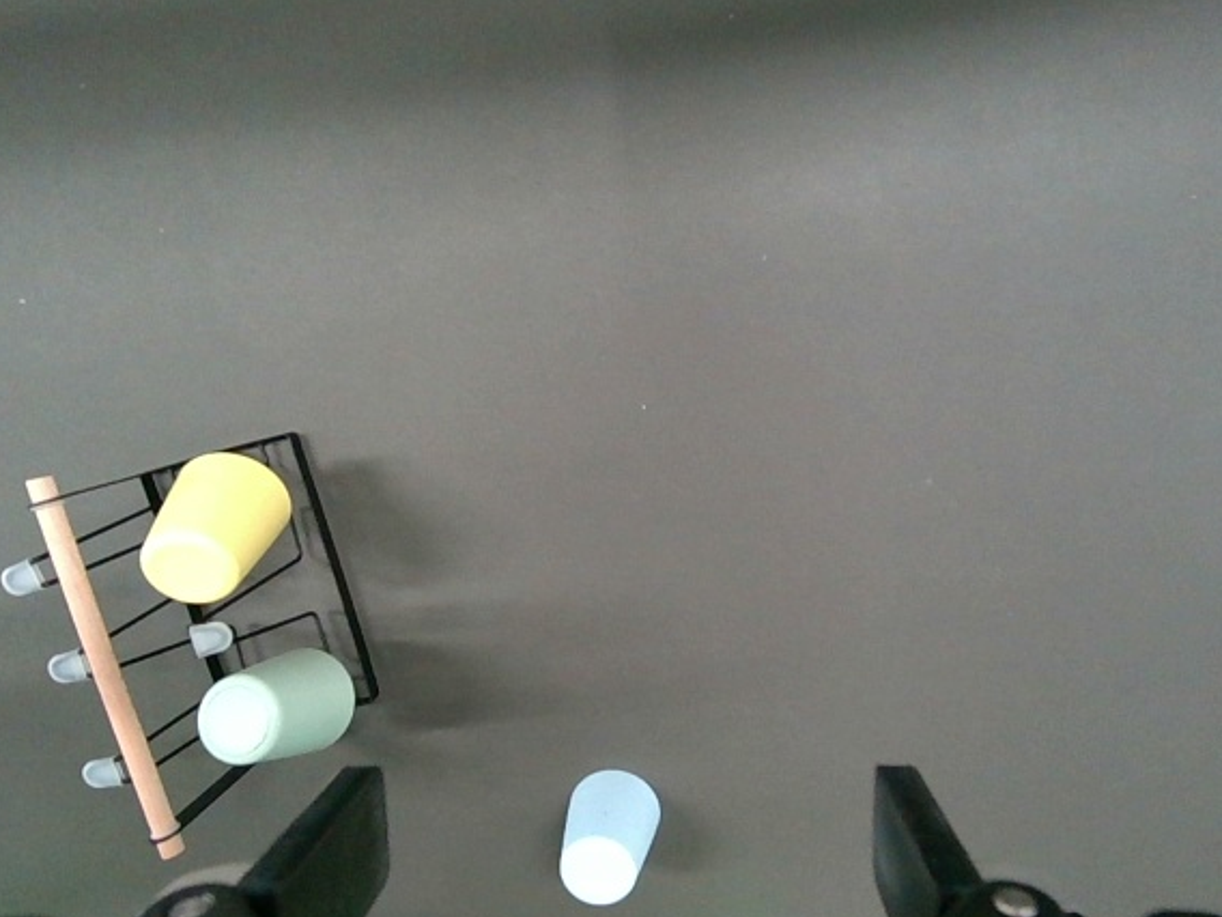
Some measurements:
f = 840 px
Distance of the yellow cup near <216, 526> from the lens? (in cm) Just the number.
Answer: 52
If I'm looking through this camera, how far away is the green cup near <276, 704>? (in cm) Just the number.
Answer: 53
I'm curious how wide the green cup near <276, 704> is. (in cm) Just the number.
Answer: 6
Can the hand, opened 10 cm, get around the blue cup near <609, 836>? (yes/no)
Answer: yes
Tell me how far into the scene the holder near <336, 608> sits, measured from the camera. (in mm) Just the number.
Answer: 677
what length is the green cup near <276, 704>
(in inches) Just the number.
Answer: 4
